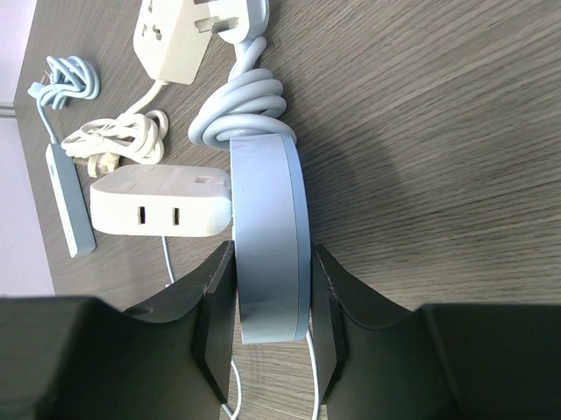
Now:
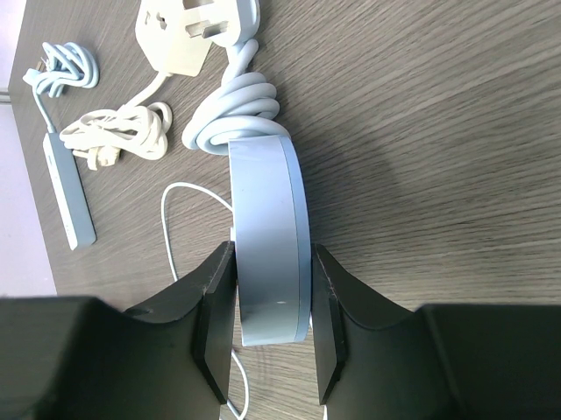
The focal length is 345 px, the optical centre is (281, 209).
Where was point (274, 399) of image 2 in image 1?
[267, 397]
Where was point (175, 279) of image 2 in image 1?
[173, 281]
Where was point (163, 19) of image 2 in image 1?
[158, 31]
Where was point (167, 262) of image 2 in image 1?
[165, 265]
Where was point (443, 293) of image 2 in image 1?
[420, 281]
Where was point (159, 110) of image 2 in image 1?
[156, 118]
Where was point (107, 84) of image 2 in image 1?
[107, 95]
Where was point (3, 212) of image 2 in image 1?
[6, 222]
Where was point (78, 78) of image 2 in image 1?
[80, 90]
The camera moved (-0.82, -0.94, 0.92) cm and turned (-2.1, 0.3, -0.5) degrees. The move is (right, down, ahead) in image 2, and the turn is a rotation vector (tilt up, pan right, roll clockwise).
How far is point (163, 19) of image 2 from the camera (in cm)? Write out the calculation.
In image 1: (158, 31)
Lens distortion: small
Without the rotation = (158, 31) rotated by (2.1, -0.3, 0.5) degrees = (155, 13)
Disparity in x = 155 - 163 = -8 px, too small to triangulate
Estimated depth ≈ 22.7 cm
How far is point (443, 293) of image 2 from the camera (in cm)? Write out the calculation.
In image 1: (420, 281)
Lens distortion: small
Without the rotation = (420, 281) rotated by (2.1, -0.3, 0.5) degrees = (416, 269)
Disparity in x = 416 - 443 = -27 px
Pixels from centre = 416 - 281 = 135 px
Depth = (focal length × move right - pixels from centre × move ahead) / disparity = (345 × (-0.82) - 135 × 0.92) / (-27) = (-282.9 - 124.2) / (-27) = -407.1 / (-27) = 15.1 cm
